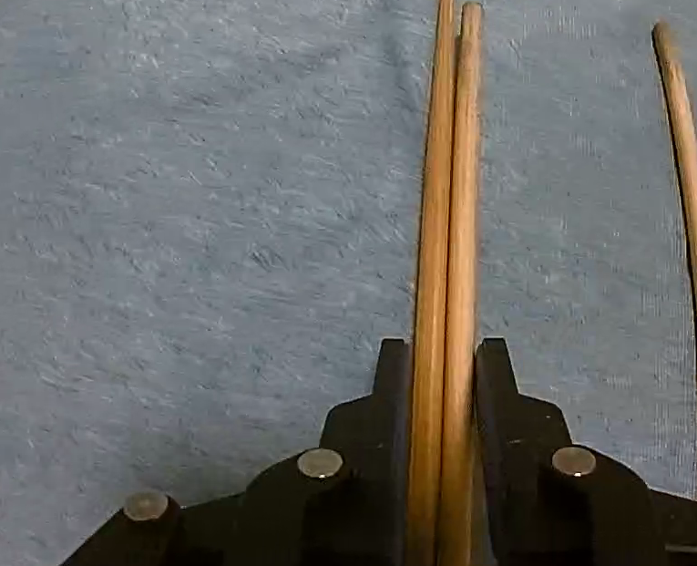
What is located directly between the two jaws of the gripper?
Two wooden sticks are located between the jaws.
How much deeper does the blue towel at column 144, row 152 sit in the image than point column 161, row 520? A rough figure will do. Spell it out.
Three inches.
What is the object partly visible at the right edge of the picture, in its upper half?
It is a thin wooden stick.
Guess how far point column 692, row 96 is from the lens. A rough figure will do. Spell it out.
Seven inches.
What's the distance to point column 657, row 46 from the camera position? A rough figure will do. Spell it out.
Seven inches.
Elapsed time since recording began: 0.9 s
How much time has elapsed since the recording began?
0.9 s
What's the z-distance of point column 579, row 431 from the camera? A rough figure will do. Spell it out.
Five inches.
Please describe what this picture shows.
The picture shows a black two-jawed gripper positioned around two thin wooden sticks above a blue-grey fabric surface, with another wooden stick partly visible at the right.
